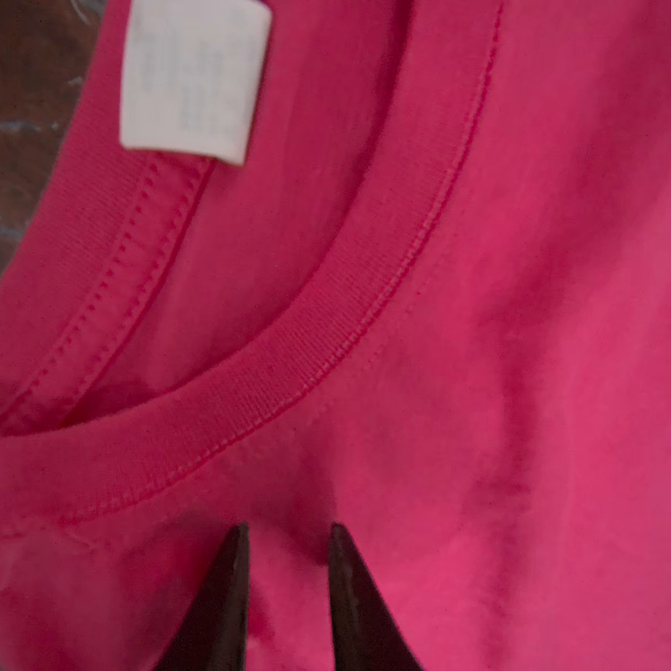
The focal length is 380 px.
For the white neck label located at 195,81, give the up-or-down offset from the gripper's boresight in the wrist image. Up: 9.6 centimeters
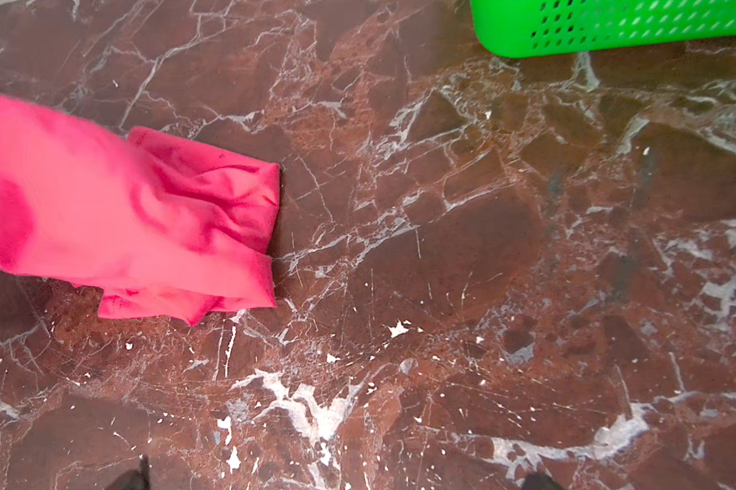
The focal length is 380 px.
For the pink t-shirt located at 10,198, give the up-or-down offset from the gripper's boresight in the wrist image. Up: 2.0 centimeters
